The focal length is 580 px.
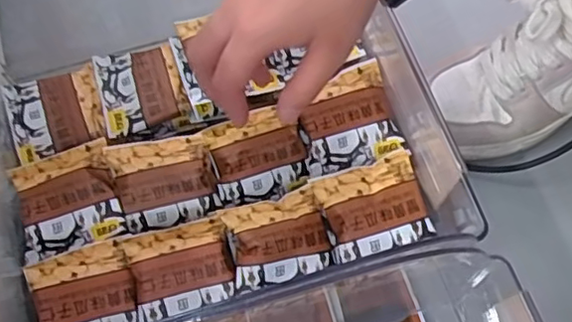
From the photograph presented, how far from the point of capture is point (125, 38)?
18.98 inches

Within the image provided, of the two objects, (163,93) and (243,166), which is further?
(163,93)

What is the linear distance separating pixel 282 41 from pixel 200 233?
0.475 feet

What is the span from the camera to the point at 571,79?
1.289ft

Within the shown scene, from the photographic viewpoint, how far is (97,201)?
0.382 meters

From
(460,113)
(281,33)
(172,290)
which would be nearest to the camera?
(281,33)

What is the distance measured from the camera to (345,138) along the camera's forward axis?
0.399 metres

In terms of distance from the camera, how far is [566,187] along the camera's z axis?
442 mm

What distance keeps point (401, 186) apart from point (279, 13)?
0.151 meters

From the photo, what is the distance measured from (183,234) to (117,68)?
0.508ft

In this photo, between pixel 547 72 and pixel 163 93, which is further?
pixel 163 93

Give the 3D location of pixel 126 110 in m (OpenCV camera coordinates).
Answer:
(-0.119, -0.037, 0.435)

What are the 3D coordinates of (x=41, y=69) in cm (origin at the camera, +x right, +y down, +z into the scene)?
(-20.6, -7.7, 49.1)

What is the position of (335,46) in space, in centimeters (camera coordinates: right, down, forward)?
(2.5, -5.8, 29.5)

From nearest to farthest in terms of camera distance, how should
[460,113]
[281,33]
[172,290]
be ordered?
[281,33], [172,290], [460,113]

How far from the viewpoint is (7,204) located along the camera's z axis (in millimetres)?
402

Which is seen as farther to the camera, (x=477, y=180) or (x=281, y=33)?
(x=477, y=180)

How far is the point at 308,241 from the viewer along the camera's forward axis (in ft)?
1.206

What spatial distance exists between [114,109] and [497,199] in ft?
0.971

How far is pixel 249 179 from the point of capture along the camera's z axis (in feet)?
1.294

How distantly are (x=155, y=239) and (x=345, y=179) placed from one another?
0.128 m

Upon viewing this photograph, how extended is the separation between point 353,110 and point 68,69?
0.262 meters

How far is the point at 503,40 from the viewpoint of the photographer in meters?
0.423
